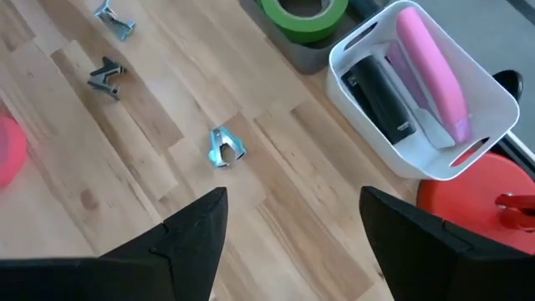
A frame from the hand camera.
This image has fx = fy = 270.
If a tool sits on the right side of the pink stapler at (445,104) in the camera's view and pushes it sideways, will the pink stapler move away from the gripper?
no

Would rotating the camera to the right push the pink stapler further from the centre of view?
no

